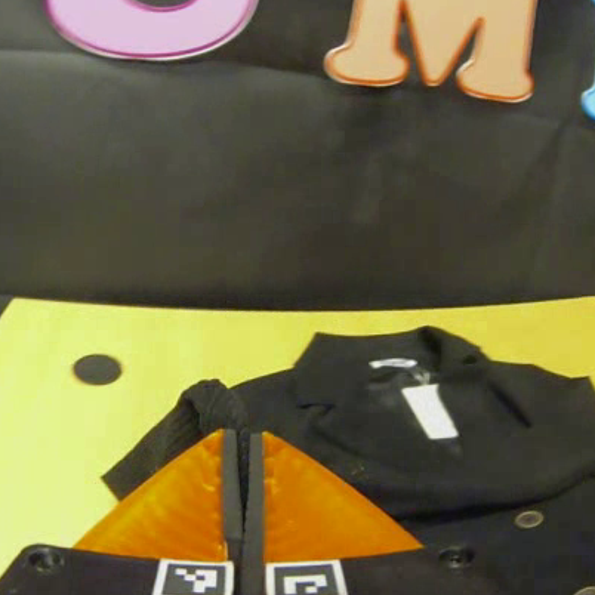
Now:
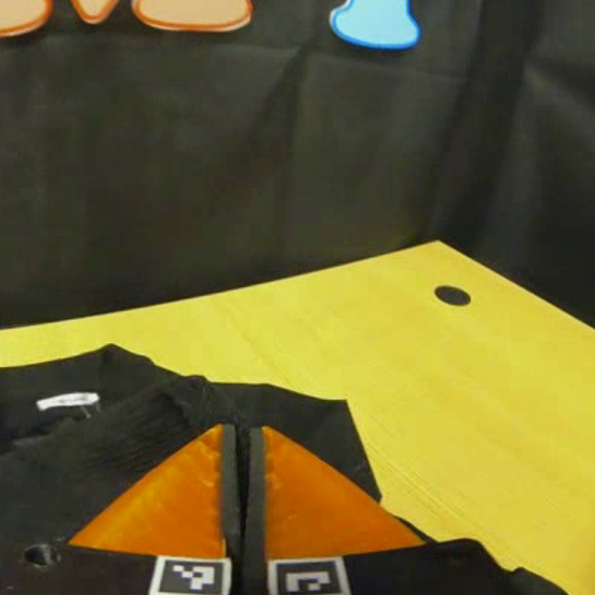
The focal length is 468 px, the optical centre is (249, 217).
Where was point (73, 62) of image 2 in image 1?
[410, 112]
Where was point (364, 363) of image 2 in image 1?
[587, 367]
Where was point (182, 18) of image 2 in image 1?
[488, 90]
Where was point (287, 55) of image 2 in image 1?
[553, 126]
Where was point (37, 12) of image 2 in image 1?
[398, 72]
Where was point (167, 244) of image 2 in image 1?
[453, 264]
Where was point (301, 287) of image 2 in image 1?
[541, 311]
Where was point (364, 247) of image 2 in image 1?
[585, 287]
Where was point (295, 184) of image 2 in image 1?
[548, 227]
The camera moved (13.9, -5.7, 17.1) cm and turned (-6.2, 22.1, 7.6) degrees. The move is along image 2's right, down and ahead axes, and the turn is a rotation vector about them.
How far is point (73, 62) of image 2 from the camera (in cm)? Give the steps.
Same point in image 1: (410, 112)
Lens distortion: too large to triangulate
Depth ≈ 40.7 cm
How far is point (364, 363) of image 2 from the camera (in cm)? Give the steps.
Same point in image 1: (587, 367)
Lens distortion: too large to triangulate
Depth ≈ 46.1 cm
